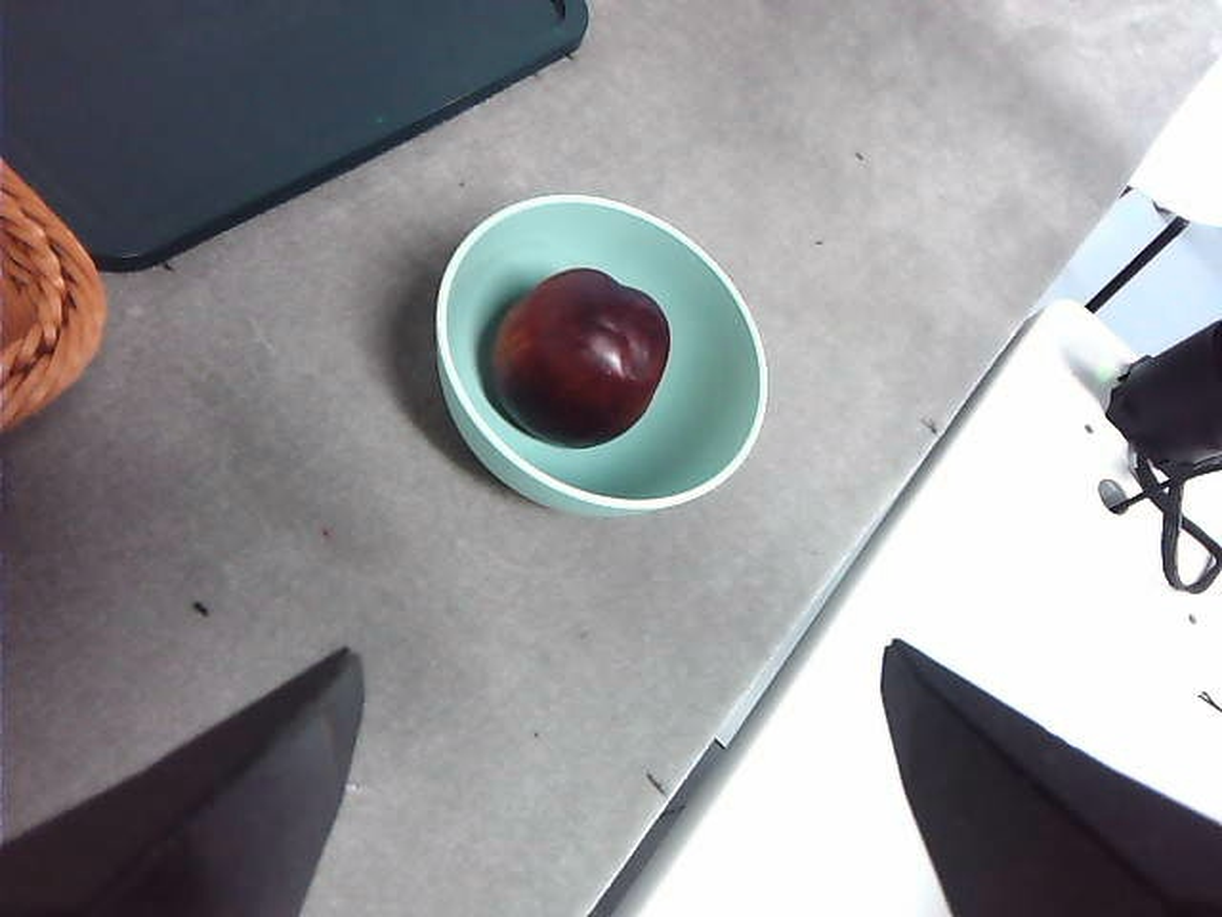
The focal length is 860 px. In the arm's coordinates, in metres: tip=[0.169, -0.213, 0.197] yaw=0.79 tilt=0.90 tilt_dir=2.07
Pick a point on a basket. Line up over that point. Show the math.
Basket: pixel (52, 297)
Spot straight below the gripper: (440, 808)
Error right in the picture ≈ -0.121 m
Error up in the picture ≈ 0.111 m
Picture right, in the arm's axes = (cos(yaw), sin(yaw)) = (cos(0.79), sin(0.79)) = (0.704, 0.710)
Picture up, in the arm's axes = (-sin(yaw), cos(yaw)) = (-0.710, 0.704)
Move = error right × picture right + error up × picture up = -0.121 × (0.704, 0.710) + 0.111 × (-0.710, 0.704) = (-0.164, -0.008) m
New position = tip + move = (0.169, -0.213) + (-0.164, -0.008) = (0.005, -0.221) m
Length of the move = √((-0.164)² + (-0.008)²) = 0.164 m
Already lined up (within 0.02 m)? 0.164 ≥ 0.02, so no
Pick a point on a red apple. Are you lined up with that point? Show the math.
Red apple: pixel (583, 342)
Spot straight below the gripper: (440, 808)
Error right in the picture ≈ 0.023 m
Error up in the picture ≈ 0.137 m
Picture right, in the arm's axes = (cos(yaw), sin(yaw)) = (cos(0.79), sin(0.79)) = (0.704, 0.710)
Picture up, in the arm's axes = (-sin(yaw), cos(yaw)) = (-0.710, 0.704)
Move = error right × picture right + error up × picture up = 0.023 × (0.704, 0.710) + 0.137 × (-0.710, 0.704) = (-0.081, 0.113) m
New position = tip + move = (0.169, -0.213) + (-0.081, 0.113) = (0.088, -0.100) m
Length of the move = √((-0.081)² + 0.113²) = 0.139 m
Lined up (within 0.02 m)? 0.139 ≥ 0.02, so no
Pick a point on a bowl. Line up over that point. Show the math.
Bowl: pixel (694, 438)
Spot straight below the gripper: (440, 808)
Error right in the picture ≈ 0.076 m
Error up in the picture ≈ 0.128 m
Picture right, in the arm's axes = (cos(yaw), sin(yaw)) = (cos(0.79), sin(0.79)) = (0.704, 0.710)
Picture up, in the arm's axes = (-sin(yaw), cos(yaw)) = (-0.710, 0.704)
Move = error right × picture right + error up × picture up = 0.076 × (0.704, 0.710) + 0.128 × (-0.710, 0.704) = (-0.037, 0.144) m
New position = tip + move = (0.169, -0.213) + (-0.037, 0.144) = (0.132, -0.069) m
Length of the move = √((-0.037)² + 0.144²) = 0.149 m
Already lined up (within 0.02 m)? 0.149 ≥ 0.02, so no
